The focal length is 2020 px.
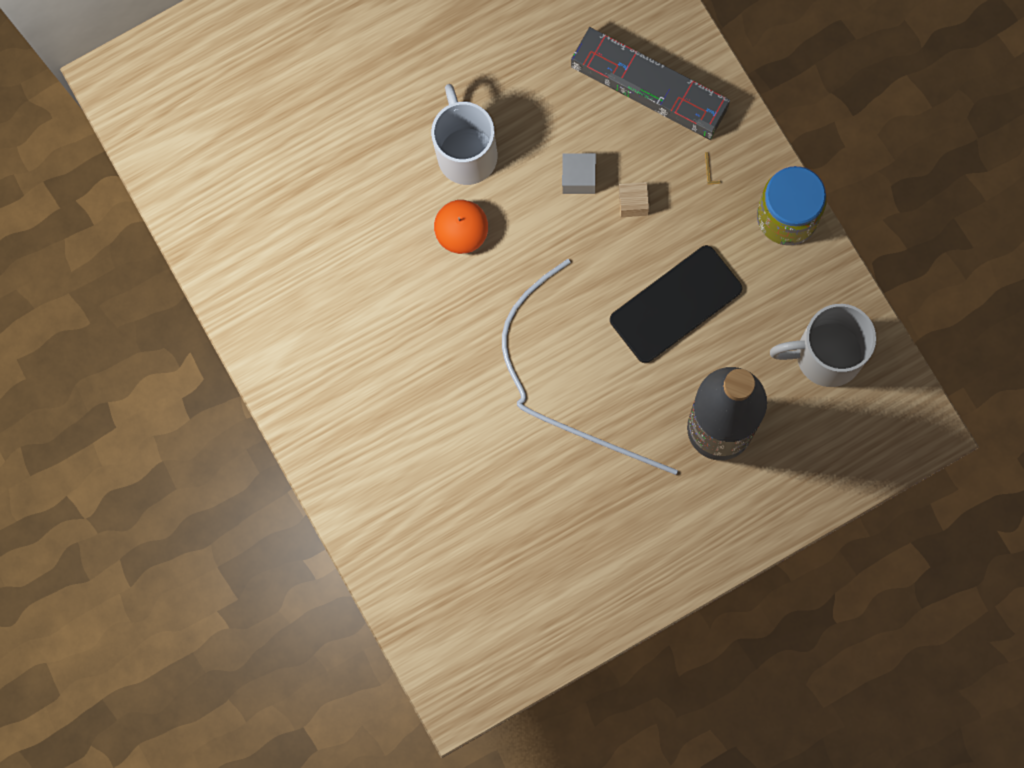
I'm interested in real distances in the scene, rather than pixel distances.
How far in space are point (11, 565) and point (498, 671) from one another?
3.582ft

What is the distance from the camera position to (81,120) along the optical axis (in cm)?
320.6

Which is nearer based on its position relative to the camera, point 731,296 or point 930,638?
point 731,296

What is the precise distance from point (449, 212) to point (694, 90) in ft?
1.061

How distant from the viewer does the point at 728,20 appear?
3.197 m

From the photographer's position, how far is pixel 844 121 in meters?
3.162

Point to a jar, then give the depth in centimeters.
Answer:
(791,205), 227.7 centimeters

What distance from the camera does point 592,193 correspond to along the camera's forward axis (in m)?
2.385

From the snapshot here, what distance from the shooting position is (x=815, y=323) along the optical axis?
2.313 m

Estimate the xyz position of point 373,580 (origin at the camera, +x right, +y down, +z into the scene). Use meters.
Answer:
(-0.159, 0.226, 2.319)

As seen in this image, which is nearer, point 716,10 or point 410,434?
point 410,434

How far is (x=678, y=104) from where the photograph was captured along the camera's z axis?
236.7 cm

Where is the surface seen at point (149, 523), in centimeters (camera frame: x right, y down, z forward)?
(-55.5, 21.4, 309.2)

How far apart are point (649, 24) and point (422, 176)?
32.9cm

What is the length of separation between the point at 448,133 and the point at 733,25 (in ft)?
3.107

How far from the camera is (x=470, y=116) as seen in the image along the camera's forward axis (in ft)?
7.722

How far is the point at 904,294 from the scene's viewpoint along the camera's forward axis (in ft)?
10.207

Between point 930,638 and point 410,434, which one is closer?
point 410,434
